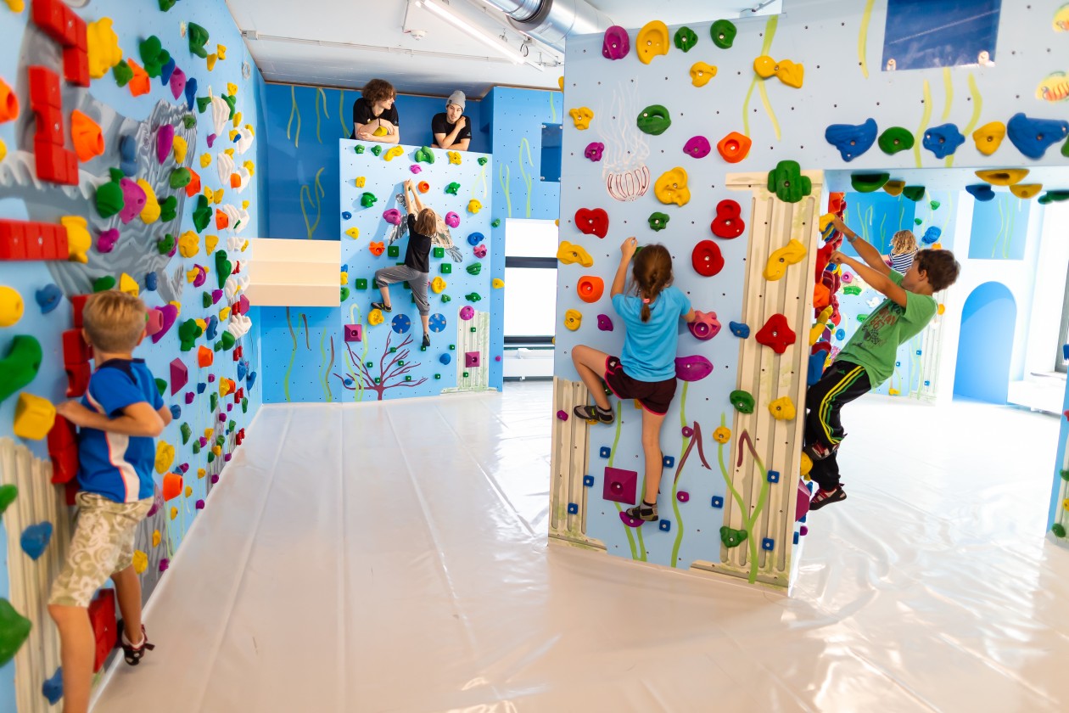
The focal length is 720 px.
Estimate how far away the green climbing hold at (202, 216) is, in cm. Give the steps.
Endpoints: (207, 198), (197, 231)
Physical size ≈ 16.7 cm
Size in the image = √((207 - 197)² + (231 - 198)²) = 34 px
Depth = focal length · physical size / size in the image = 720 · 16.7 / 34 = 353.6 cm
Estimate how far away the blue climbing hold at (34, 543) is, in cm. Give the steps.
Endpoints: (35, 523), (35, 560)
Physical size ≈ 8.8 cm
Size in the image = 560 - 523 = 37 px
Depth = focal length · physical size / size in the image = 720 · 8.8 / 37 = 171.2 cm
